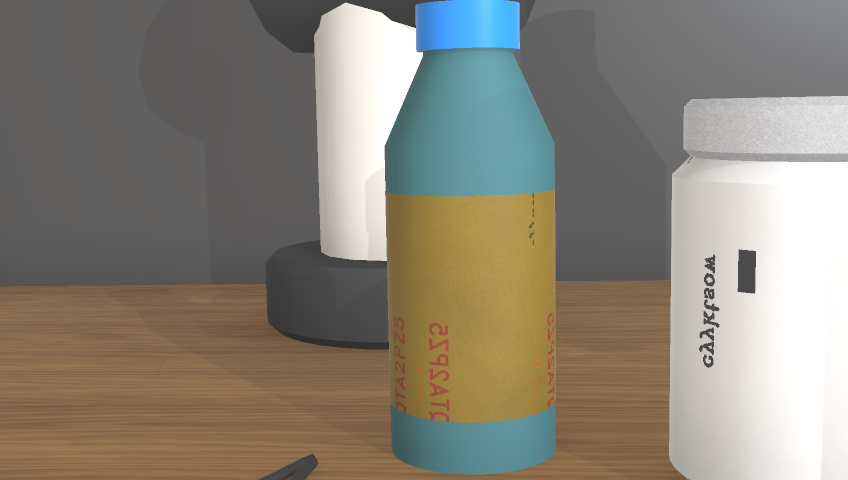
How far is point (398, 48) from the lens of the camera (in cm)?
45.8

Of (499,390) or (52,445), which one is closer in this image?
(499,390)

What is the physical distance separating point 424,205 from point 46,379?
0.660 ft

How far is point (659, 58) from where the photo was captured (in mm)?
597

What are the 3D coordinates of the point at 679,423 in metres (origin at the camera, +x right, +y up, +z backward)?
(0.067, -0.048, -0.277)

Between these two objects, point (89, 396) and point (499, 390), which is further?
point (89, 396)

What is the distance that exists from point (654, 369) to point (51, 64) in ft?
1.317

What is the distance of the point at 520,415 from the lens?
29.8cm

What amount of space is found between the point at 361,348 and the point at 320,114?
11.2cm

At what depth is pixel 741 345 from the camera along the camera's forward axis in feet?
0.834

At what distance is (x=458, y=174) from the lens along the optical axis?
0.287 m

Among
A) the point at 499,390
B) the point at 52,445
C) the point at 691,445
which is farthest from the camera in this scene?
the point at 52,445

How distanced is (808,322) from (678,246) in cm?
4.1

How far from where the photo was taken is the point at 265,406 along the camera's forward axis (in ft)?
1.210

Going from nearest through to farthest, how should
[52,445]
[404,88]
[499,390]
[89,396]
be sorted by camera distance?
1. [499,390]
2. [52,445]
3. [89,396]
4. [404,88]

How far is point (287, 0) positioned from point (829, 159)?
29.3 centimetres

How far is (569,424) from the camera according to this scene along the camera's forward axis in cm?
34.1

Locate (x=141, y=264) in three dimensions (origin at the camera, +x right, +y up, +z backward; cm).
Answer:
(-16.8, -1.5, -63.0)

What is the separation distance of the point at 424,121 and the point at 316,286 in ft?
0.580

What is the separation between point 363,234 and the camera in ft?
1.548

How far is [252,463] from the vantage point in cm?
31.0

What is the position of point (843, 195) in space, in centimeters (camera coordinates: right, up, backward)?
(9.5, 1.0, -23.9)
